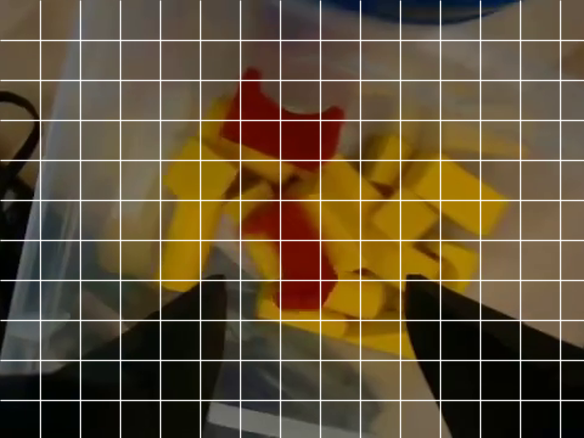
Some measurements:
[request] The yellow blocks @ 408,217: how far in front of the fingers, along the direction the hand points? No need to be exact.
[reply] 143 mm
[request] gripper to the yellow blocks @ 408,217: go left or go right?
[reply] right
